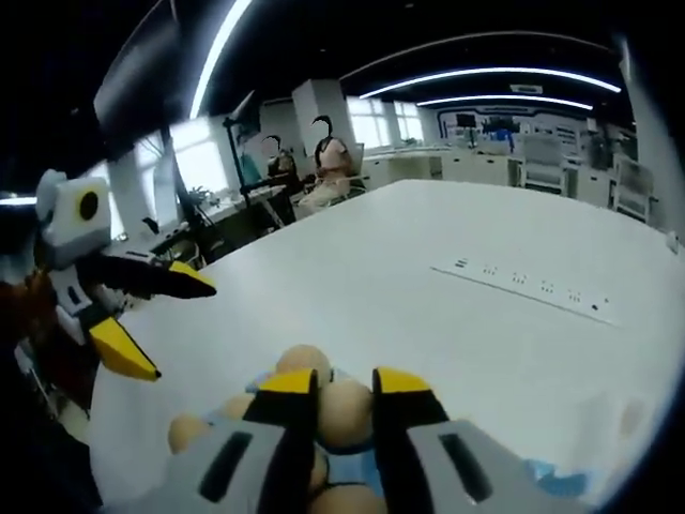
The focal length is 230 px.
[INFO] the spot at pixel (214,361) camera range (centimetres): 21
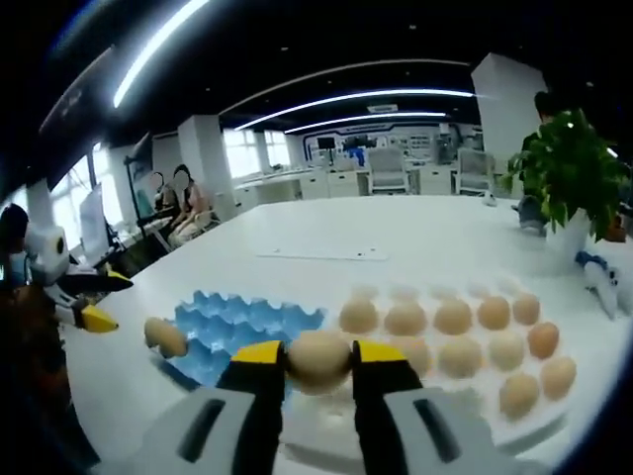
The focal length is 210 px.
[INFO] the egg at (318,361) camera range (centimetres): 9
